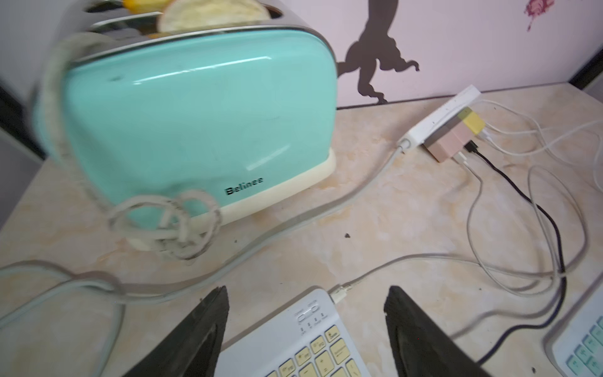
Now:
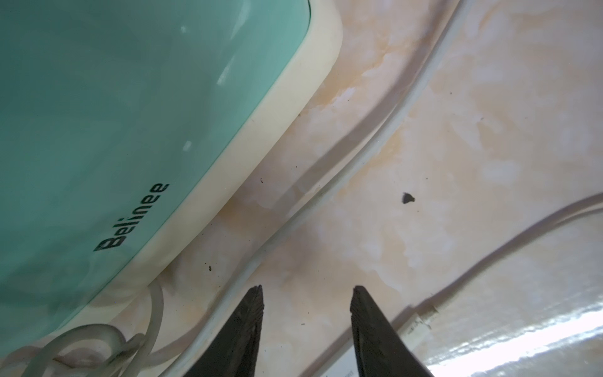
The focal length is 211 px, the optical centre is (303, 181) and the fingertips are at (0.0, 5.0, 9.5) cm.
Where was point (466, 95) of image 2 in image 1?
[375, 205]
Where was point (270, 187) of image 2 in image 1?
[286, 212]
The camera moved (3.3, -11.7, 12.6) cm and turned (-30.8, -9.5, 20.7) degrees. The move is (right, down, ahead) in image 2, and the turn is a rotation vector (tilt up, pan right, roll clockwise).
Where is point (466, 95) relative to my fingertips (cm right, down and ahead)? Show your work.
Same point in image 1: (375, 205)
Lens distortion: small
Without the rotation = (375, 205) rotated by (30.8, 9.5, -20.7) degrees = (411, 42)
Parallax in x = 411 - 466 = -55 px
Pixels from centre = 411 - 303 = 108 px
Depth = (focal length × move right - pixels from centre × move ahead) / parallax = (211 × 3.3 - 108 × 12.6) / (-55) = (696.3 - 1360.8) / (-55) = -664.5 / (-55) = 12.1 cm
Right of the camera ≈ 9.4 cm
Down from the camera ≈ -4.6 cm
Offset = (right, down, depth) - fingertips = (9.4, -4.6, 12.1) - (0.0, 5.0, 9.5) = (9.4, -9.6, 2.6) cm
Between the fingers? no
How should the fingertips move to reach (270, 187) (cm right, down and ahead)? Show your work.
Same point in image 1: (286, 212)
Lens distortion: small
Without the rotation = (286, 212) rotated by (30.8, 9.5, -20.7) degrees = (312, 94)
Parallax in y = 94 - 187 = -93 px
Pixels from centre = 94 - 181 = -87 px
Depth = (focal length × move down - pixels from centre × move ahead) / parallax = (211 × (-11.7) - (-87) × 12.6) / (-93) = (-2468.7 - (-1096.2)) / (-93) = -1372.5 / (-93) = 14.8 cm
Right of the camera = (x - centre x) × depth / focal length = (270 - 303) × 14.8 / 211 = -2.3 cm
Down from the camera = (y - centre y) × depth / focal length = (187 - 181) × 14.8 / 211 = 0.4 cm
Offset = (right, down, depth) - fingertips = (-2.3, 0.4, 14.8) - (0.0, 5.0, 9.5) = (-2.3, -4.6, 5.3) cm
Between the fingers? no
